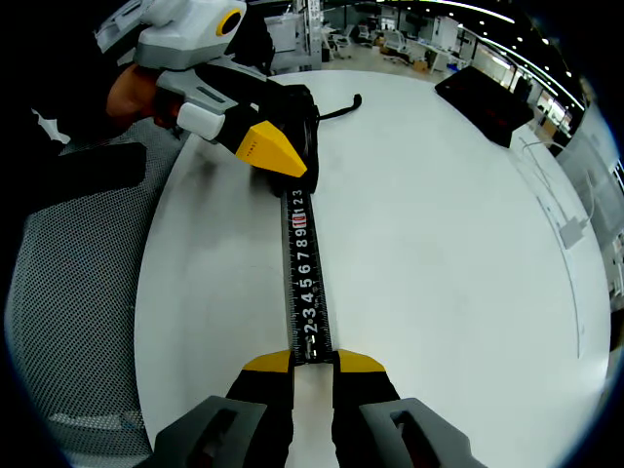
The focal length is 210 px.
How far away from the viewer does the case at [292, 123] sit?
0.139 m.
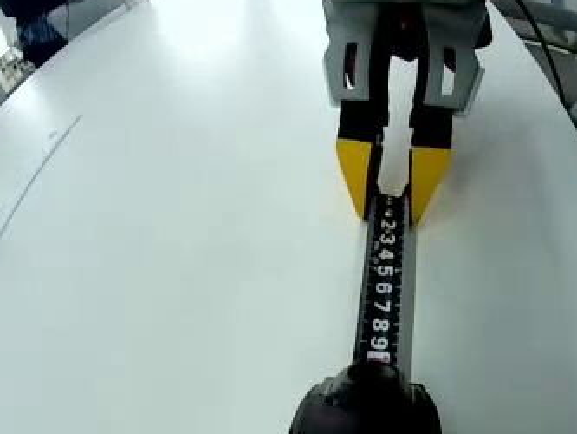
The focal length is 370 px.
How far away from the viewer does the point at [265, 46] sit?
0.449 m.
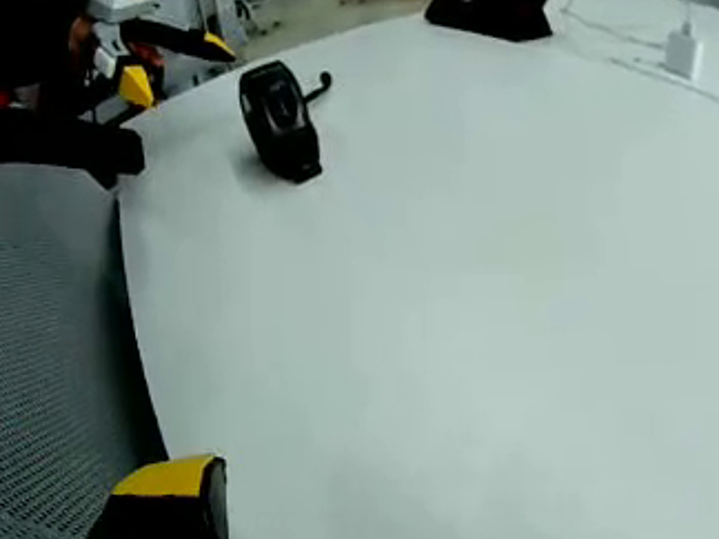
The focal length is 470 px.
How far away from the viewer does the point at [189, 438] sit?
0.227 m.
